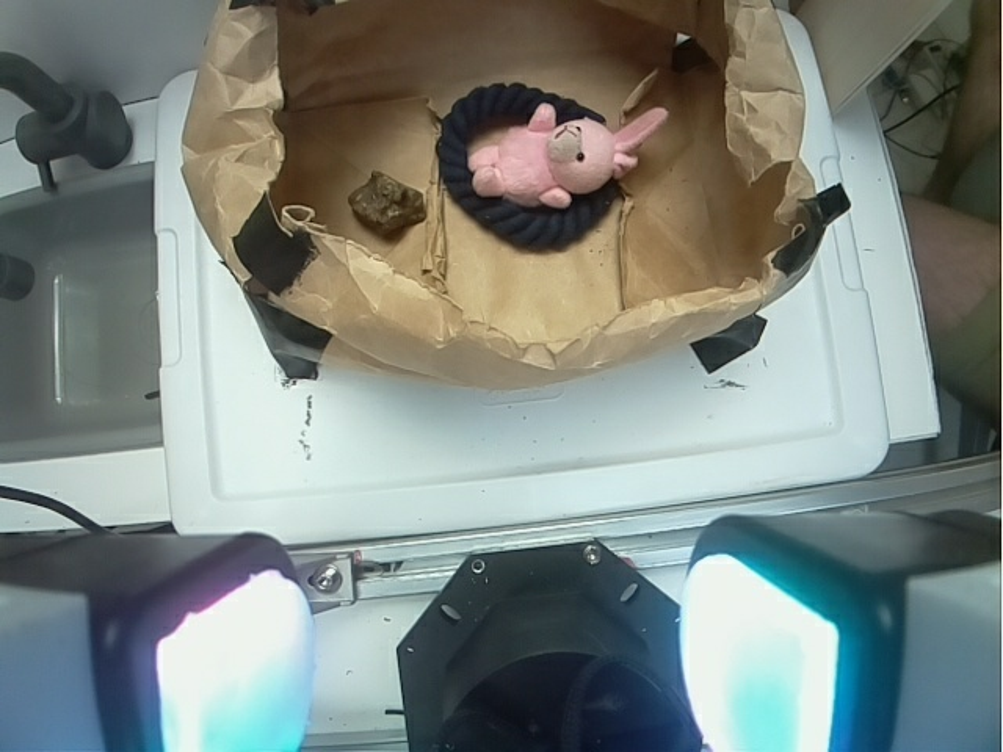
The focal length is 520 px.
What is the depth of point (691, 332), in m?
0.171
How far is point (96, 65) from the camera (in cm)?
29.1
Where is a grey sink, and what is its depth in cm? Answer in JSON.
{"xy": [79, 329], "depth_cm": 36.8}
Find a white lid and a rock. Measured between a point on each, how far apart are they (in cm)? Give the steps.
White lid: at (516, 445), depth ≈ 28.6 cm
Rock: at (386, 202), depth ≈ 27.1 cm
Difference across the image ≈ 14.7 cm
Depth difference = 28.6 − 27.1 = 1.5 cm
Straight-line distance = √(difference across the image² + depth difference²) = √(14.7² + 1.5²) = 14.8 cm
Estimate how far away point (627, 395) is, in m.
0.286
